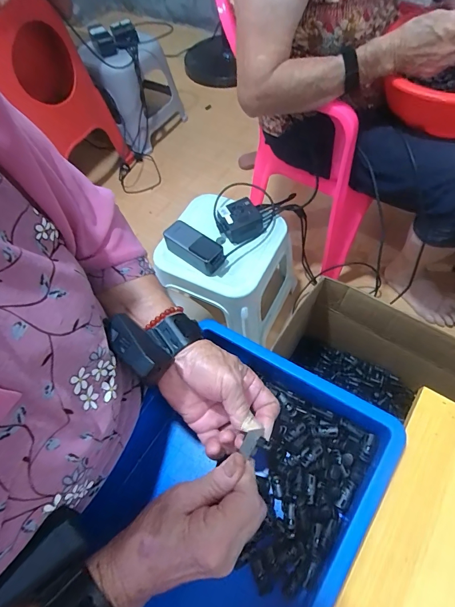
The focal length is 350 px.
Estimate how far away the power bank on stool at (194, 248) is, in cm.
74.0
